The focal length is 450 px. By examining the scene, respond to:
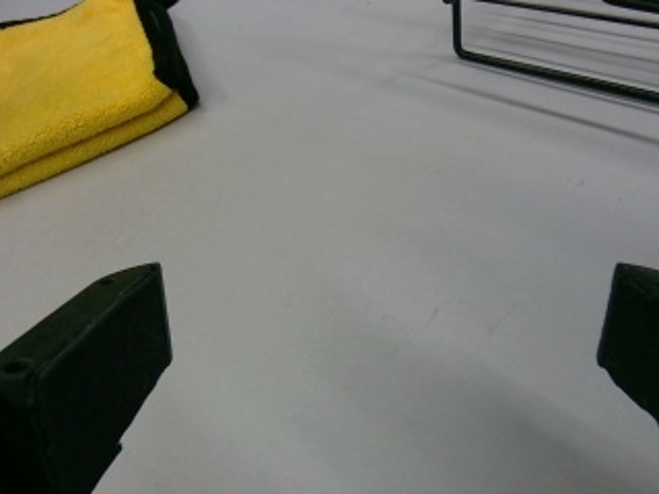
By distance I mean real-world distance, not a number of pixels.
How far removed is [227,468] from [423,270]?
3.57 inches

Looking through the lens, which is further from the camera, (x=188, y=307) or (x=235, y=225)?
(x=235, y=225)

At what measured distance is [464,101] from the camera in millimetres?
219

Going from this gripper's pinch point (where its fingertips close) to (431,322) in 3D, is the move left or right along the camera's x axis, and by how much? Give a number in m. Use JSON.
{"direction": "right", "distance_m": 0.022}

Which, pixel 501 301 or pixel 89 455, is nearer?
pixel 89 455

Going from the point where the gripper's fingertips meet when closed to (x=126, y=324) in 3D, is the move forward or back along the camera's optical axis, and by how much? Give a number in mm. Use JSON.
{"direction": "back", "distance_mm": 35}

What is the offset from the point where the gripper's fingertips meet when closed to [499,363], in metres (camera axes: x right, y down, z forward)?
(0.040, 0.029, 0.023)

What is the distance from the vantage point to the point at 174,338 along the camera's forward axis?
0.546ft

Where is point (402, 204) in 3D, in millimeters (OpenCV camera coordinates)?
(30, -17, 184)

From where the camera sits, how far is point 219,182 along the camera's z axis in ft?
0.719

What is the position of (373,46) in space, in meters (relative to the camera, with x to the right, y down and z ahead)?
(0.027, -0.122, 0.271)

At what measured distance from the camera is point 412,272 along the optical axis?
162 mm

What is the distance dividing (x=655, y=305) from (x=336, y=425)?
91mm

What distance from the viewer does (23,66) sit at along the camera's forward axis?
318 millimetres

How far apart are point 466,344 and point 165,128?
0.208 metres

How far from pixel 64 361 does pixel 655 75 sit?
253 mm

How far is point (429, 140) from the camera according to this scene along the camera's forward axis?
20.6cm

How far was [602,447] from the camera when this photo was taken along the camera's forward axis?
11.5cm

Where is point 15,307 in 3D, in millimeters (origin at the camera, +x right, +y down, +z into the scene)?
(-135, 26, 194)

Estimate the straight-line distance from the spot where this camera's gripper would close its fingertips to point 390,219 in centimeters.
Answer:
7.2

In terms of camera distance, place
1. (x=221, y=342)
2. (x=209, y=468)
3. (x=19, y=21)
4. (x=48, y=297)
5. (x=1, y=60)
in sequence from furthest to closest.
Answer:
(x=19, y=21) → (x=1, y=60) → (x=48, y=297) → (x=221, y=342) → (x=209, y=468)

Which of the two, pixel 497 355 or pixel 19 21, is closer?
pixel 497 355

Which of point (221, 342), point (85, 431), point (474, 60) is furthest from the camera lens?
point (474, 60)

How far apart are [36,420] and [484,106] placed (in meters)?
0.212

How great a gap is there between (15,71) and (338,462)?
0.347 meters

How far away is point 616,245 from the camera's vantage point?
0.496 ft

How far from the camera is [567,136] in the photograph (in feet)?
0.620
